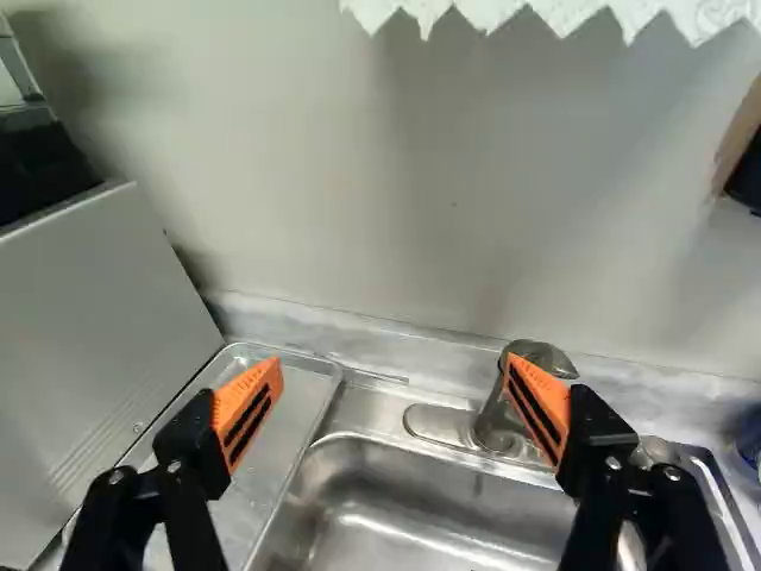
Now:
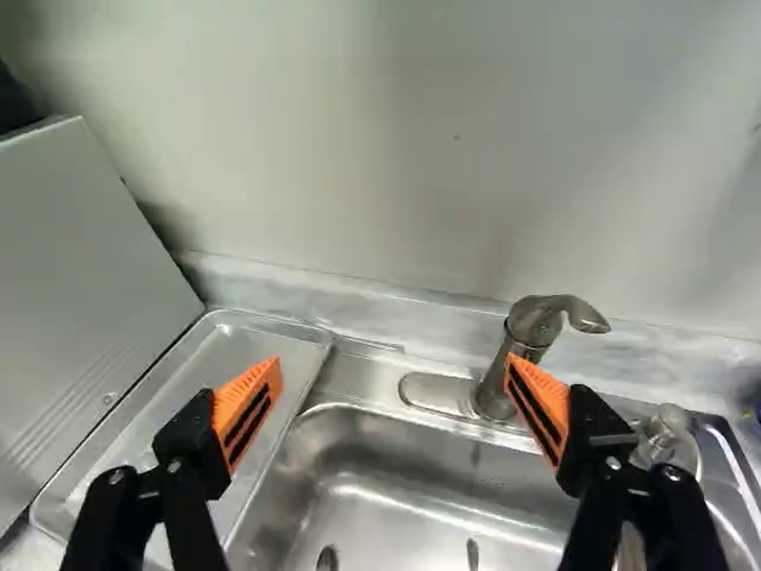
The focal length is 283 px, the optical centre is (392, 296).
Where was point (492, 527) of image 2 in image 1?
[494, 559]
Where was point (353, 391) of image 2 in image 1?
[361, 422]
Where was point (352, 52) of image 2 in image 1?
[370, 141]
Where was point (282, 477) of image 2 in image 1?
[293, 508]
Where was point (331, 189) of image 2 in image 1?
[346, 242]
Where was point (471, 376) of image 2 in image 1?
[471, 408]
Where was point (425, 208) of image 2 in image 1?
[428, 259]
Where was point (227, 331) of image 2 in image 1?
[244, 362]
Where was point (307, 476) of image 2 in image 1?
[316, 506]
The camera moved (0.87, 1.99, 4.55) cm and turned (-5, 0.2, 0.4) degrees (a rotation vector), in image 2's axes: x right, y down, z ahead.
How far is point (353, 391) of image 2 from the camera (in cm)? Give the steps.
In image 1: (361, 422)
Lens distortion: small
With the camera's turn undone = (361, 422) rotated by (5, -0.2, -0.4) degrees = (362, 394)
Shift in x = 362 - 353 = 9 px, too small to triangulate
Depth ≈ 40.7 cm
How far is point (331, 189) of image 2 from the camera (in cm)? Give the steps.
In image 1: (346, 242)
Lens distortion: small
With the camera's turn undone = (346, 242) rotated by (5, -0.2, -0.4) degrees = (344, 216)
Shift in y = 216 - 189 = 27 px
Pixels from centre = 216 - 296 = -80 px
Depth = (focal length × move down - pixels from centre × move ahead) / shift = (283 × 1.99 - (-80) × 4.55) / 27 = (563.17 - (-364)) / 27 = 927.17 / 27 = 34.3 cm
